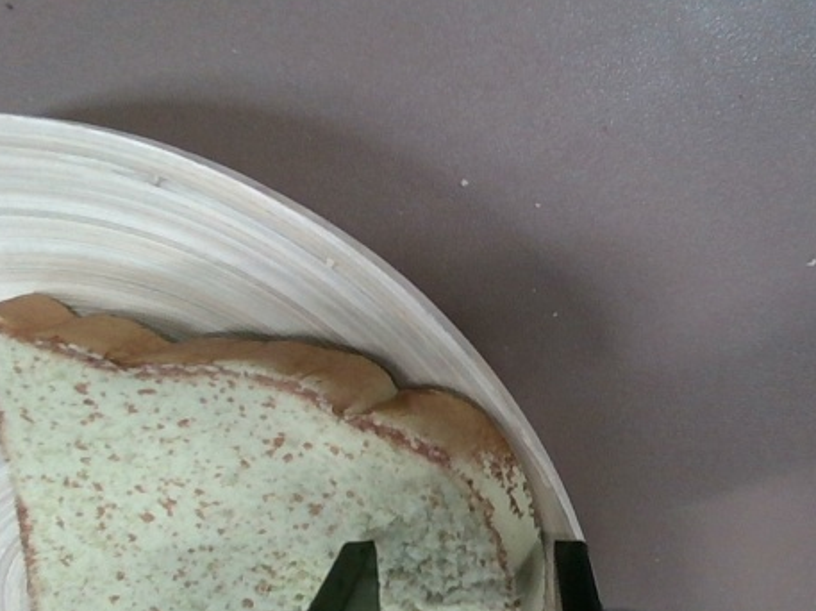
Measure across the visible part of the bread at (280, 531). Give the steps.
True size ≈ 13.2 cm
Opposite edges: (13, 482), (542, 580)
Apparent size = √((542 - 13)² + (580 - 482)²) = 538 px
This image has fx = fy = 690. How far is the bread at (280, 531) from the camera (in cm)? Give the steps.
Depth = focal length · true size / apparent size = 690 · 13.2 / 538 = 16.9 cm
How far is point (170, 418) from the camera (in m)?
0.16
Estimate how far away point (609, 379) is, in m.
0.19
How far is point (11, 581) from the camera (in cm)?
20.5
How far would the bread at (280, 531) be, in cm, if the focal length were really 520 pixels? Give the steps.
Depth = focal length · true size / apparent size = 520 · 13.2 / 538 = 12.8 cm
